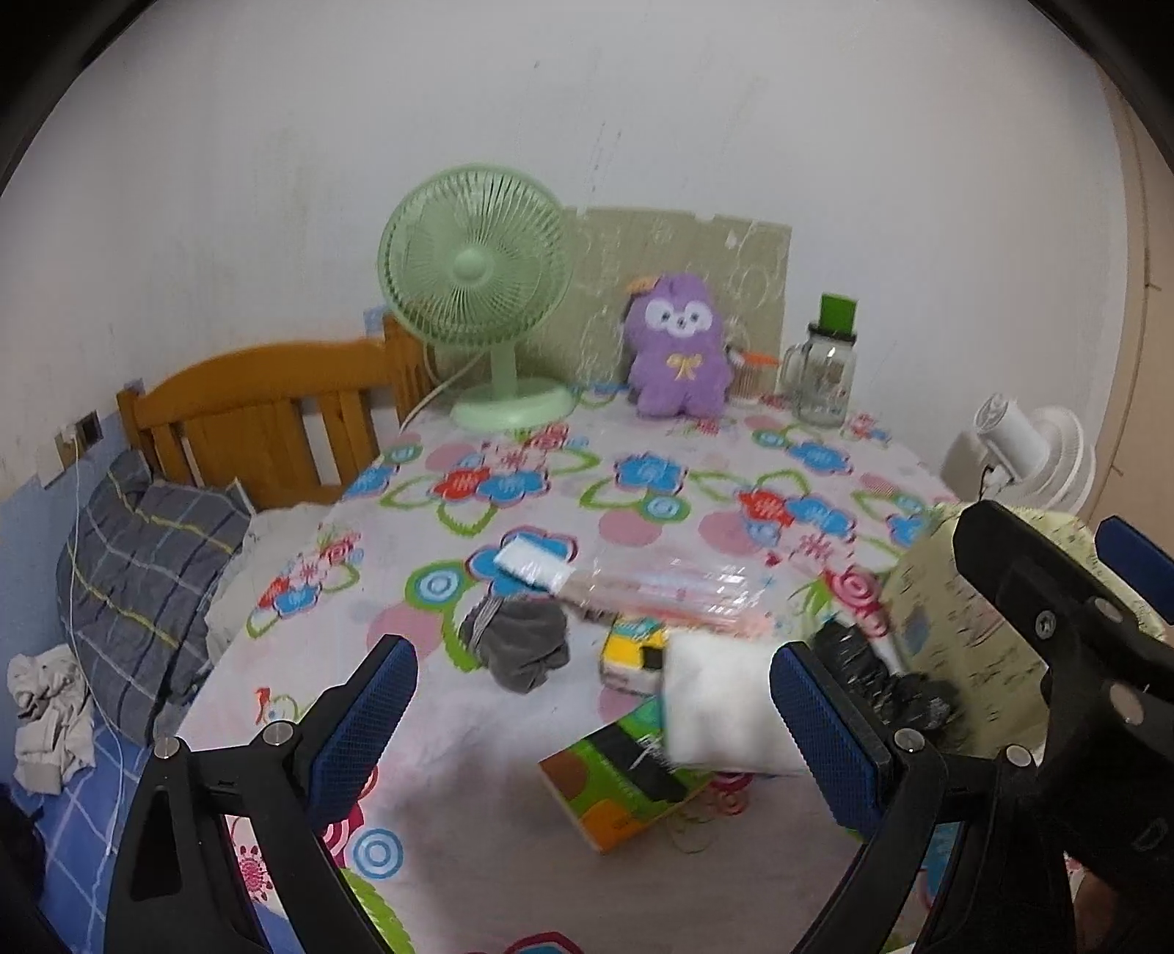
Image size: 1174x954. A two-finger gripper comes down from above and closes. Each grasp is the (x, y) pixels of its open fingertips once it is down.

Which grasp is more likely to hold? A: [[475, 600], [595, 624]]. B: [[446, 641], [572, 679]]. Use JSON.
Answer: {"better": "B", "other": "slips"}

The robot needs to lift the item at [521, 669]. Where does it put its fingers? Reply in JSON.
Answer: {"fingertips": [[459, 620], [576, 669]]}

